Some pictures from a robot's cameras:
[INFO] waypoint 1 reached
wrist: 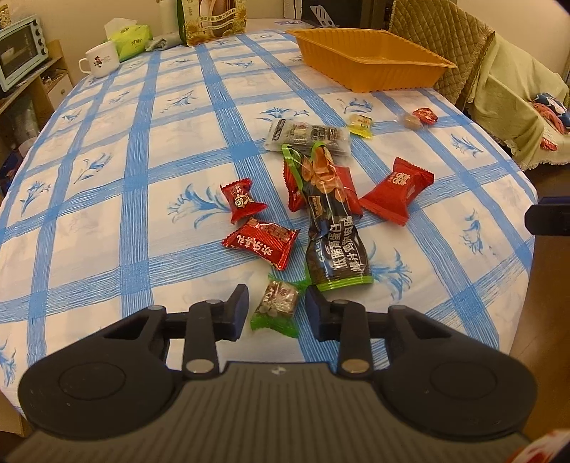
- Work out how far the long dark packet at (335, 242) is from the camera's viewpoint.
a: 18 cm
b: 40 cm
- a
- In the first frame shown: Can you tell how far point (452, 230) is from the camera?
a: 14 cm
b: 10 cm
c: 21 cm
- c
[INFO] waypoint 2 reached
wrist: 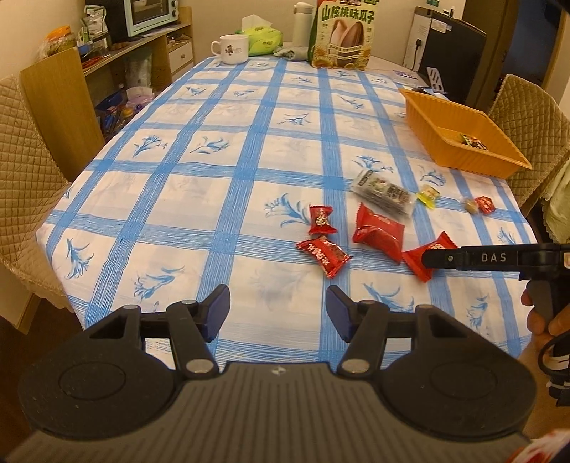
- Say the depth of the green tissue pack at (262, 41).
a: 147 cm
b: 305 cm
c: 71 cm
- c
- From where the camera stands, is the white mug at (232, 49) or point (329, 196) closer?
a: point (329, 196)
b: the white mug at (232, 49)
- a
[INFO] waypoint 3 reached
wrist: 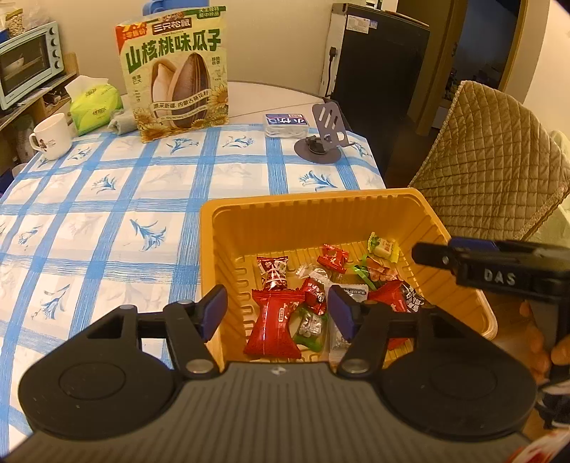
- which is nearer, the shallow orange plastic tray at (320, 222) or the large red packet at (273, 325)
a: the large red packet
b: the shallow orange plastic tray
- a
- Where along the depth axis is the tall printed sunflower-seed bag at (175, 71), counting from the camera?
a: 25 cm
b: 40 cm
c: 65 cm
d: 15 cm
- b
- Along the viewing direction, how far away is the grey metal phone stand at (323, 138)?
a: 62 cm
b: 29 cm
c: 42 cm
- c
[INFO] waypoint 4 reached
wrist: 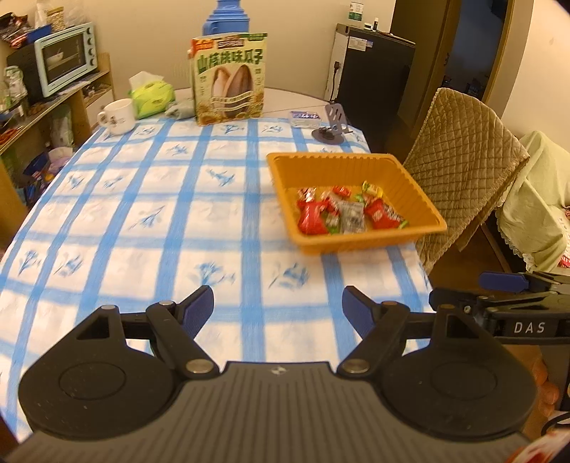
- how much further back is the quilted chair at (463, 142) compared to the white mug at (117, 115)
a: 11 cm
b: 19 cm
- a
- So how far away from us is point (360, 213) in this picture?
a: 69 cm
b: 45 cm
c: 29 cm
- b
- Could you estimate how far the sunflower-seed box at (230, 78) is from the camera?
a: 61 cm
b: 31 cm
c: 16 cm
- a
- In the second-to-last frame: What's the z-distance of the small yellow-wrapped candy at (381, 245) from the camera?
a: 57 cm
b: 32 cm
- b
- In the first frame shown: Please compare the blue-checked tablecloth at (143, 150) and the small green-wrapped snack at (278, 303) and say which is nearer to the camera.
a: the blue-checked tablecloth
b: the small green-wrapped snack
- b
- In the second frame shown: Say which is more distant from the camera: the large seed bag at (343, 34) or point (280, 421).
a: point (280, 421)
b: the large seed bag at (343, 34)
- b
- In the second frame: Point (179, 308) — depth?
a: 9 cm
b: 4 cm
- a
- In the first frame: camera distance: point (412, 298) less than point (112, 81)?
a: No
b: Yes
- b
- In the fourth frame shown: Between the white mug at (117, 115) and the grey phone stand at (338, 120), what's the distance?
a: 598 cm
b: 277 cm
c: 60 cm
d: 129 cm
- c
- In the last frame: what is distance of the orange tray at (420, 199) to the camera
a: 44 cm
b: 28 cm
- a
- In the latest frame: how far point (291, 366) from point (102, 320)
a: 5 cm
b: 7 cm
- b
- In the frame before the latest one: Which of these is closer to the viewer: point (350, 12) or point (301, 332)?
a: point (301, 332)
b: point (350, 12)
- a
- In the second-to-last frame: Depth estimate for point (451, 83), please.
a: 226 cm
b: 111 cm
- a
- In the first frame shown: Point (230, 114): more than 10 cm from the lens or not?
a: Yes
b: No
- a
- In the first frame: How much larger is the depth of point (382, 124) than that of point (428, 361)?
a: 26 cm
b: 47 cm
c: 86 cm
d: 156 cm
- a
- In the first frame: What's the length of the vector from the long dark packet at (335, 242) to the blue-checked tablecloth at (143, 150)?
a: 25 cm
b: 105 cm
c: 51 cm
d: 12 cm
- a
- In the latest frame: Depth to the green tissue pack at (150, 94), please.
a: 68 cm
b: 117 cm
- a
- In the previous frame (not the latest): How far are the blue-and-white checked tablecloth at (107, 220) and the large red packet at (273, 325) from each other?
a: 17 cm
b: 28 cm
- b
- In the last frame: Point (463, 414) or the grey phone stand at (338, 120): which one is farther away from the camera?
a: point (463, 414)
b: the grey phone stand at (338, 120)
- b
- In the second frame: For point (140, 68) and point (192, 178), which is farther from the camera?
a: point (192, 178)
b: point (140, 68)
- b
